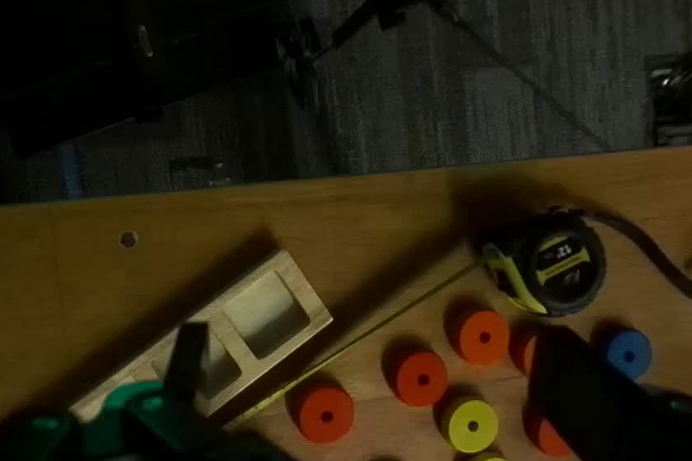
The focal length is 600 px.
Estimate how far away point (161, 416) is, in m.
0.110
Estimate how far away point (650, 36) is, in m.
1.405
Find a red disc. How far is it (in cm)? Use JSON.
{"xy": [419, 379], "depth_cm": 38.6}
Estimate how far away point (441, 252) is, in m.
0.388
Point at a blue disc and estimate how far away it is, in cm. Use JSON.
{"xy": [628, 351], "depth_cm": 40.9}
